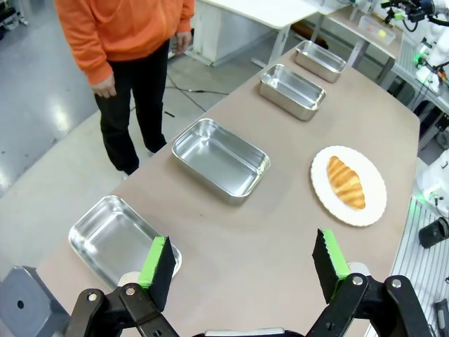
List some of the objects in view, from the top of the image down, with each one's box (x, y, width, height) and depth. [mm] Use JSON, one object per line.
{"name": "clear plastic container", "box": [358, 15, 38, 30], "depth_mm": 1253}
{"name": "rectangular metal tray", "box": [295, 40, 51, 43], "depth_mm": 862}
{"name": "rectangular metal tray", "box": [260, 64, 66, 57], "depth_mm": 733}
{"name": "rectangular metal tray", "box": [172, 119, 98, 85], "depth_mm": 557}
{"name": "white plate", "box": [311, 146, 76, 80], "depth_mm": 585}
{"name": "croissant", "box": [328, 156, 38, 53], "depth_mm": 536}
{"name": "rectangular metal tray", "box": [69, 195, 113, 94], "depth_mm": 433}
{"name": "black cup", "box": [419, 217, 30, 32], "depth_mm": 576}

